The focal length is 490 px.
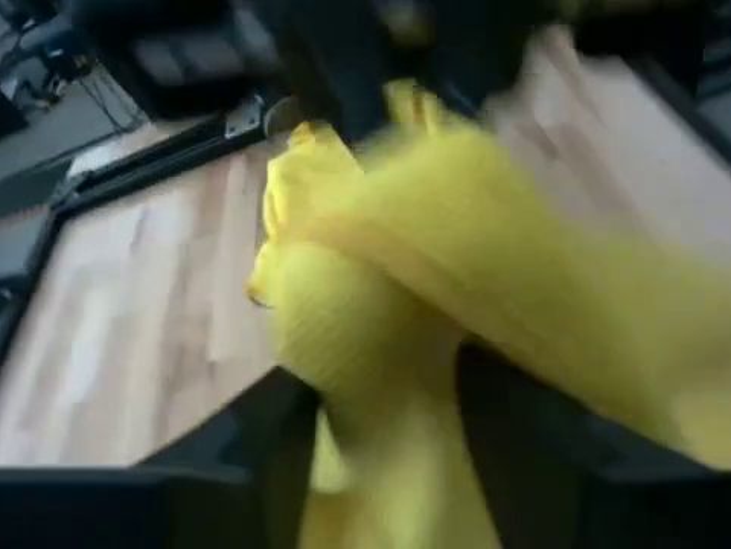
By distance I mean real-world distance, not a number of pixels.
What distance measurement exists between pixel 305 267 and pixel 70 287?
0.60m

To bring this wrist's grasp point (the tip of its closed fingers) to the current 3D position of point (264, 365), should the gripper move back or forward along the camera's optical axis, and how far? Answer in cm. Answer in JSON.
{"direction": "forward", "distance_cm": 30.5}

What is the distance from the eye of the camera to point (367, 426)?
0.10m

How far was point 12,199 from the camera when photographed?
9.424 ft

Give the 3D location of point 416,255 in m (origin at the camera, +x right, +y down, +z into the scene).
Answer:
(0.009, -0.003, 0.090)

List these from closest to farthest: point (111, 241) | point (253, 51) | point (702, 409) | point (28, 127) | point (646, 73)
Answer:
point (253, 51), point (702, 409), point (646, 73), point (111, 241), point (28, 127)

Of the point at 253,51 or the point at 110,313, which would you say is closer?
the point at 253,51

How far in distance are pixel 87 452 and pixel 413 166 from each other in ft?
1.46

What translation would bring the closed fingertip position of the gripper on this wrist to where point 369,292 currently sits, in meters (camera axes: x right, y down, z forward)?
(-0.005, -0.017, -0.019)

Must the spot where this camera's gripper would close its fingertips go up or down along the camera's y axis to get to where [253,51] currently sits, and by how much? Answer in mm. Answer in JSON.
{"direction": "up", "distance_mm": 90}

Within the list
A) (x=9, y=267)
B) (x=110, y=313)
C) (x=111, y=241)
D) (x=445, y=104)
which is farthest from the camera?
(x=9, y=267)

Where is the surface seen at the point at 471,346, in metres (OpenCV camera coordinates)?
(0.022, 0.015, 0.102)

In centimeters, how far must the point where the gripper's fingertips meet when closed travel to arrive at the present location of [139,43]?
12.4

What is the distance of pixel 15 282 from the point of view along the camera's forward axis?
0.59 meters

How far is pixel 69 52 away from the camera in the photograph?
0.89 metres

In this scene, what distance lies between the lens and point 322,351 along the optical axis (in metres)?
0.09

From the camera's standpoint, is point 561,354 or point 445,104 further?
point 445,104

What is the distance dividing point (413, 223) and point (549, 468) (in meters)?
0.05

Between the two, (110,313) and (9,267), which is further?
(9,267)

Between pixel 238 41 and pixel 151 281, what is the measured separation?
44.1cm

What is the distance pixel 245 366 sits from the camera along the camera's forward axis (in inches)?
16.55

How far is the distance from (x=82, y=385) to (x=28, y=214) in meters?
2.77

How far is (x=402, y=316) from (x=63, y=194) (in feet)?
2.54

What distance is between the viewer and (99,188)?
68.4cm

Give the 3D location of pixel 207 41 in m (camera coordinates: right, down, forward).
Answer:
(-0.049, -0.073, 0.152)

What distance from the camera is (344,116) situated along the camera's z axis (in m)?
0.13

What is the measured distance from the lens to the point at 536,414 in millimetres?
74
